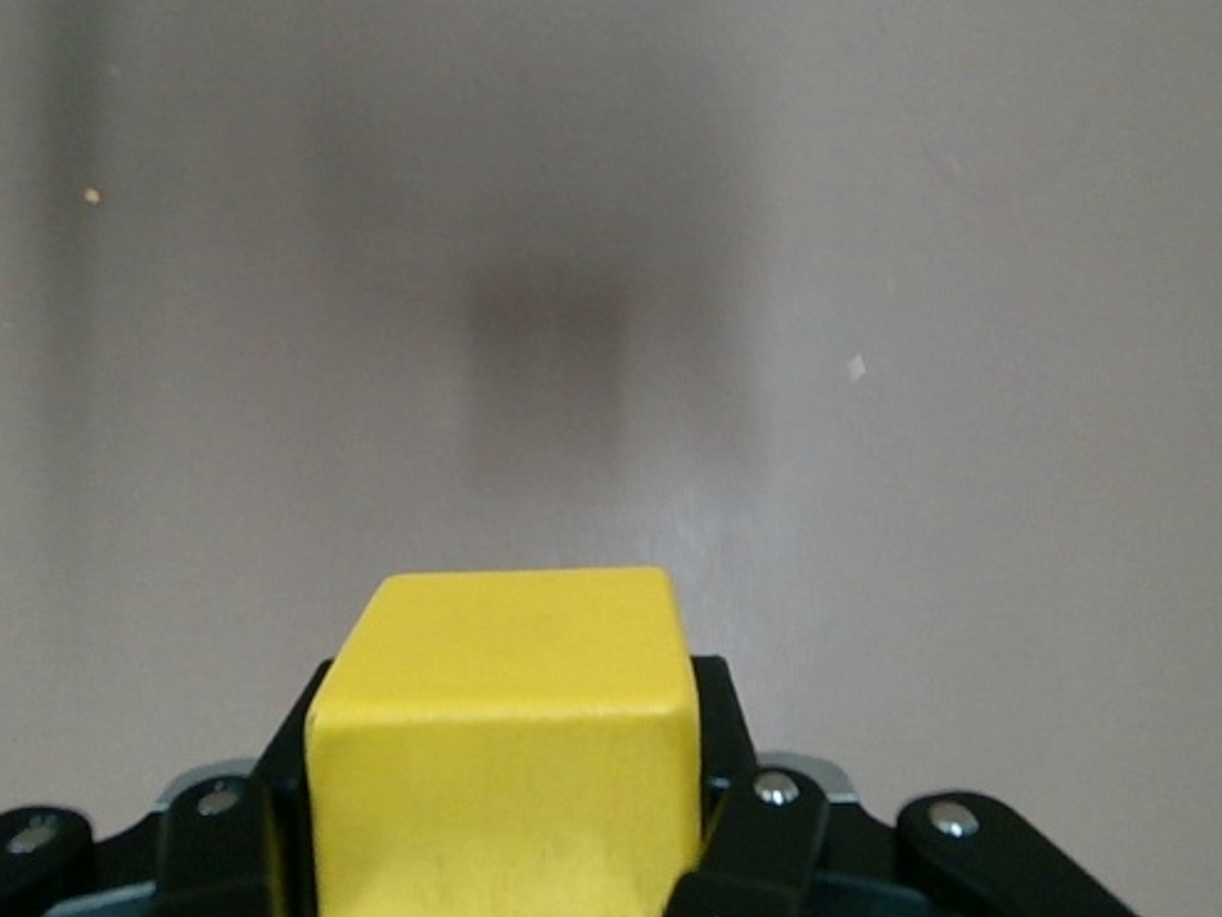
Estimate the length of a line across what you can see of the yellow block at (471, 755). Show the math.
True size ≈ 4.8 cm
Edge pixels: (308, 755), (697, 755)
Apparent size = 697 - 308 = 389 px
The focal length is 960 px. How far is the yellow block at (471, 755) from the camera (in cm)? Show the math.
Depth = focal length * true size / apparent size = 960 * 4.8 / 389 = 11.8 cm
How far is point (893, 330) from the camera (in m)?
0.323
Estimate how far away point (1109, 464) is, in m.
0.320
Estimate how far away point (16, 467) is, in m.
0.335
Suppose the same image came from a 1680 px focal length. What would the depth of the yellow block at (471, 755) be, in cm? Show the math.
Depth = focal length * true size / apparent size = 1680 * 4.8 / 389 = 20.7 cm
